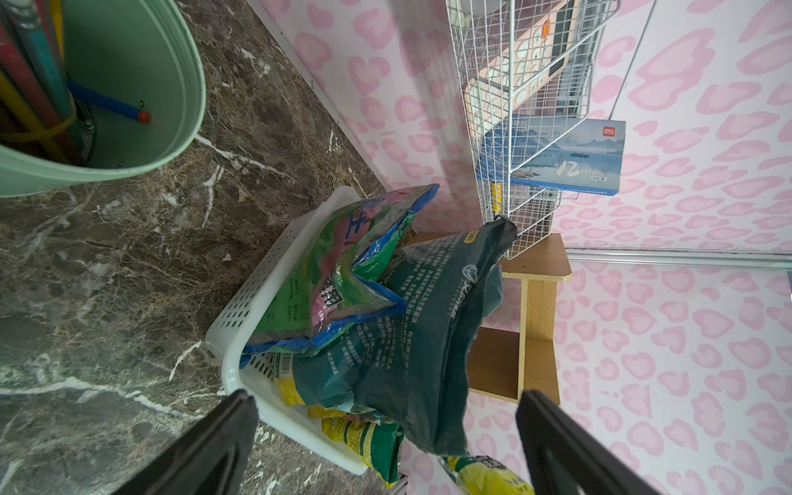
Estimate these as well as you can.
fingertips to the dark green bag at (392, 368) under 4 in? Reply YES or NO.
NO
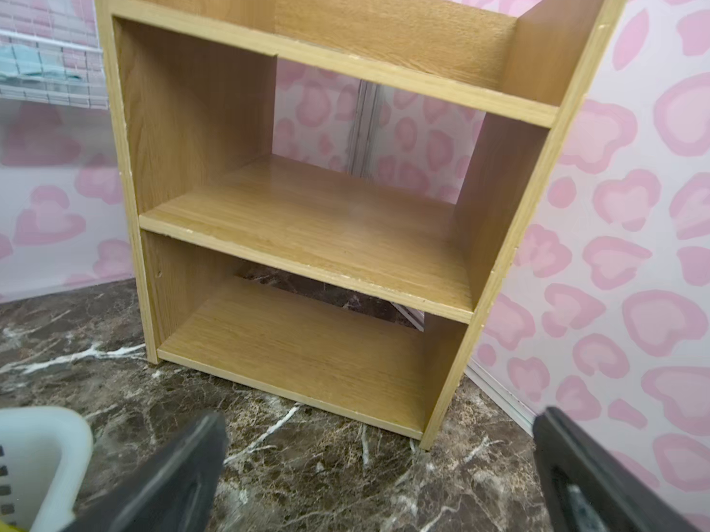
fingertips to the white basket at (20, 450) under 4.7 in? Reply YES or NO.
NO
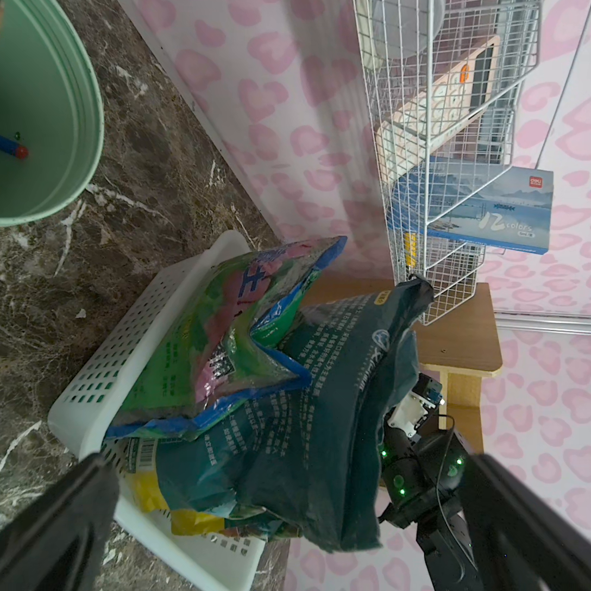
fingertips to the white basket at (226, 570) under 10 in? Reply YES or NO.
NO
